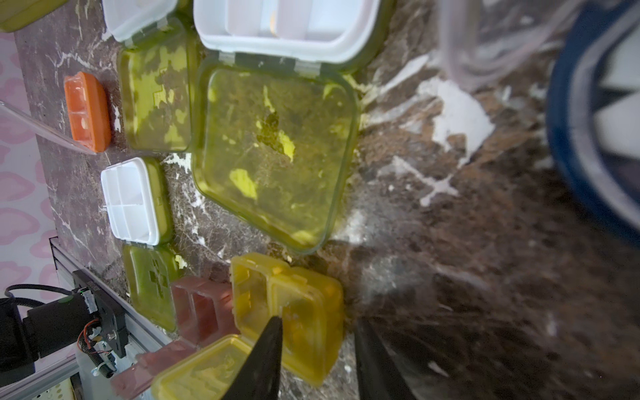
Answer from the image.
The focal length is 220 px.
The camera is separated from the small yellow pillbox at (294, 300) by 3.6in.
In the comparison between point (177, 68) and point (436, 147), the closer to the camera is point (436, 147).
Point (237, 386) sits 2.4in from the camera.
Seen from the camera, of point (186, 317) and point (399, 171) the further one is point (186, 317).
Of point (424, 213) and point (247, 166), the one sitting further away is point (247, 166).
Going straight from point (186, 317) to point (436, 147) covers 7.1in.
